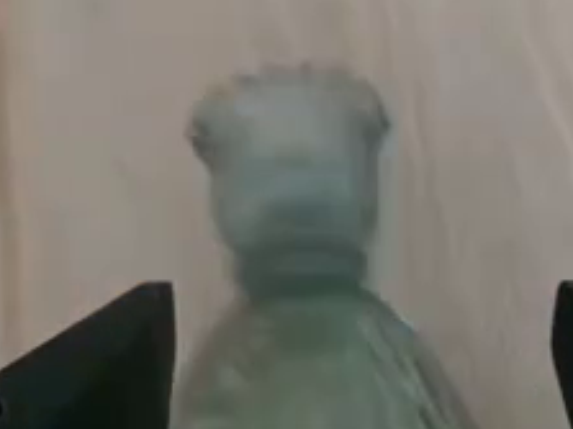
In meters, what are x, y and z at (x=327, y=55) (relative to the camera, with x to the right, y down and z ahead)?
(0.009, -0.036, 0.185)

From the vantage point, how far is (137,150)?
186 mm

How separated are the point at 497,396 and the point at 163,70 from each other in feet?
0.330

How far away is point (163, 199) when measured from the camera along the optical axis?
0.182 meters

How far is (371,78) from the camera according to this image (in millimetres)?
183

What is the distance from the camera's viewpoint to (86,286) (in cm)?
18.0

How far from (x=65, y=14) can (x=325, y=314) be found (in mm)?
95

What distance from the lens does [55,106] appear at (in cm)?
19.1

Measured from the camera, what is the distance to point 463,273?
0.559 feet

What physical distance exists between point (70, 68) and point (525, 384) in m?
0.121

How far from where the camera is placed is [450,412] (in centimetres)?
16.5

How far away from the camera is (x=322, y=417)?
16.7cm

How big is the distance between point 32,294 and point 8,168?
0.098ft

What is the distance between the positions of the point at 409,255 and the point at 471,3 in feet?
0.192

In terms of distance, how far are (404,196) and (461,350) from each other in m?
0.033

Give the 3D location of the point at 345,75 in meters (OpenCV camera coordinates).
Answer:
(0.013, -0.031, 0.184)

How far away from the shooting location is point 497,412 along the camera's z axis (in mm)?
164

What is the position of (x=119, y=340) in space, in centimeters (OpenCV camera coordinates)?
(-1.7, 1.3, 8.7)
